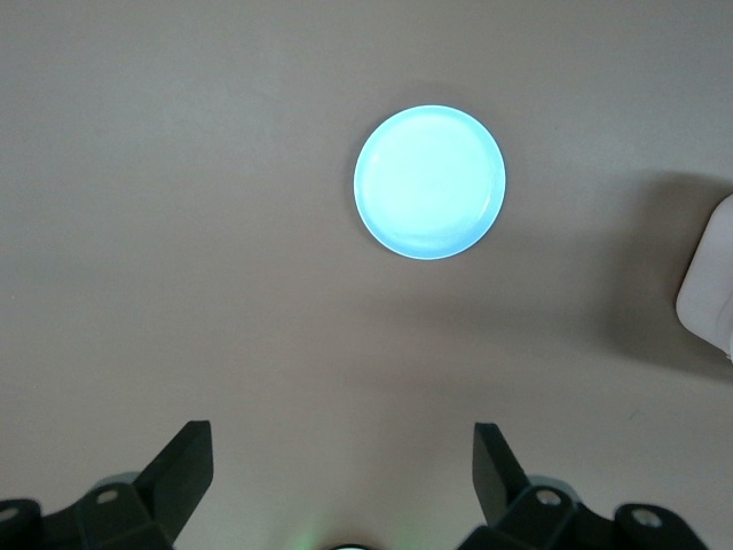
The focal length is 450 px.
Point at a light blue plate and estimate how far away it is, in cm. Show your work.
Pixel: (428, 177)
Edges: (429, 105), (429, 259)
Span in the image = 259 - 105 = 154 px
True span ~ 18.6 cm
Depth = focal length * true span / span in the image = 450 * 18.6 / 154 = 54.4 cm
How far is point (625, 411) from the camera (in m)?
0.64
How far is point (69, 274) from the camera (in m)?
0.59
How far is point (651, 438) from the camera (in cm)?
64.7
